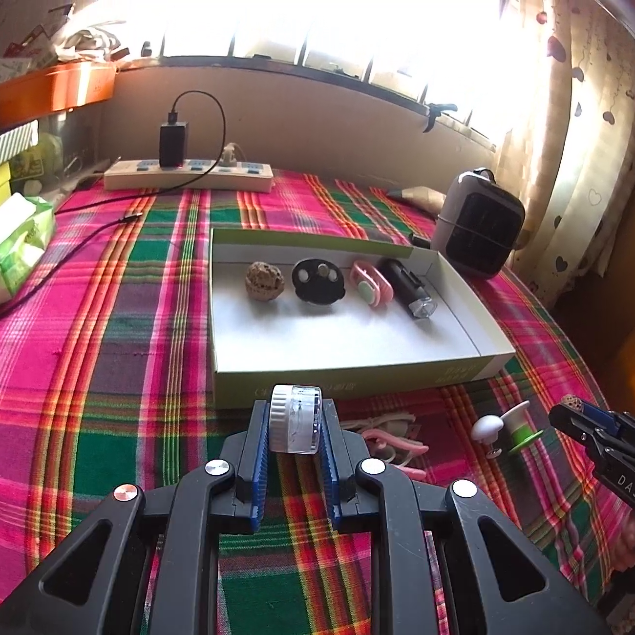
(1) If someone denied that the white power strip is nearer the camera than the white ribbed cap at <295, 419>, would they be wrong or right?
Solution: right
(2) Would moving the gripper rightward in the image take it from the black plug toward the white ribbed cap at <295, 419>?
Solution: yes
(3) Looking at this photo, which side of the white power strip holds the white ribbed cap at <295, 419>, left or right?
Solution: right
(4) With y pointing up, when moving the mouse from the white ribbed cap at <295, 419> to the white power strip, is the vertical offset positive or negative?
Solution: positive
